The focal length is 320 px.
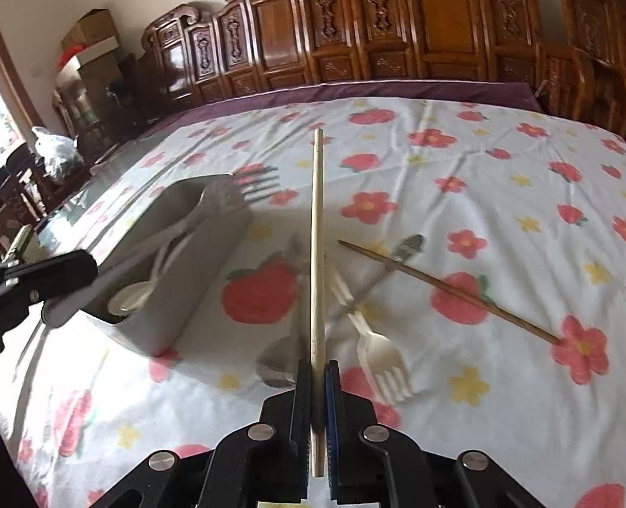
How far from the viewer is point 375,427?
7.6 centimetres

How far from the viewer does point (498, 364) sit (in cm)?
18.0

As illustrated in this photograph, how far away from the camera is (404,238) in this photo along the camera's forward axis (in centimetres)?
28.5

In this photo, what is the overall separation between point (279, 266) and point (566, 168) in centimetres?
38.8

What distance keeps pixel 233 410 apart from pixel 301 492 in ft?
0.536

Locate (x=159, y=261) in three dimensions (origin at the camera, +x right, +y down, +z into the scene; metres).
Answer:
(-0.176, 0.005, 0.336)

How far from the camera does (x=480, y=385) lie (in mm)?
173

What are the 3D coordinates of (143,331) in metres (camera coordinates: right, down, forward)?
(-0.143, 0.062, 0.234)

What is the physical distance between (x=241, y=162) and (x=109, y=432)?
42.6cm

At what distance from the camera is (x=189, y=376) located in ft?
0.769

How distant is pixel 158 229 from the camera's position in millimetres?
373

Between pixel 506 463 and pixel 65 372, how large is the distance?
43.7 centimetres

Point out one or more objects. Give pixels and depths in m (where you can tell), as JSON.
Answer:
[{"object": "tabletop", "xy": [525, 202], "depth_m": 0.282}, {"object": "dark chopstick", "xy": [447, 290], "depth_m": 0.232}, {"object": "pale chopstick", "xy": [317, 254]}]

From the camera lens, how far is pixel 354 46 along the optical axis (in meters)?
1.060

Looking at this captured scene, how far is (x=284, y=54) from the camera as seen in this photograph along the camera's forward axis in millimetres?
1210

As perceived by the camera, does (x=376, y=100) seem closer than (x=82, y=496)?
No

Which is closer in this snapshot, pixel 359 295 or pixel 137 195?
pixel 359 295

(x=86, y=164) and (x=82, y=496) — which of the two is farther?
(x=86, y=164)
